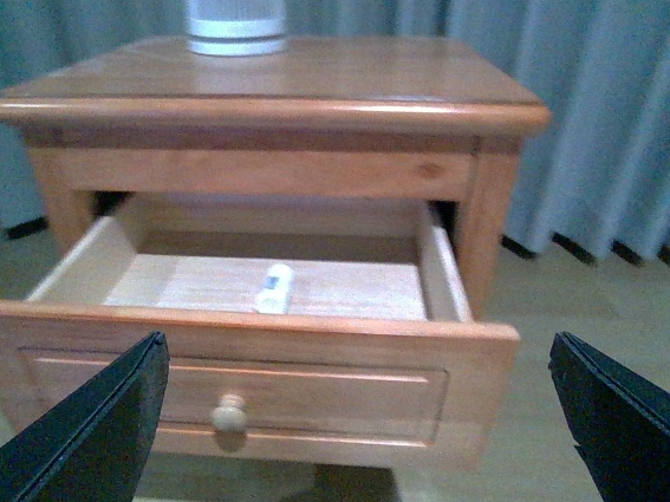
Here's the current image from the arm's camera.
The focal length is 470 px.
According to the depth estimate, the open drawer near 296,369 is 303 millimetres from the camera.
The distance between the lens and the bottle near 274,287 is 475 millimetres.
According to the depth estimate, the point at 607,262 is 1099 millimetres from the camera.
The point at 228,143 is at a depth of 416 millimetres.
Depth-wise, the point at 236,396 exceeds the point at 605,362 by 229 millimetres.
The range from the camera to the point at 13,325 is 291 millimetres.
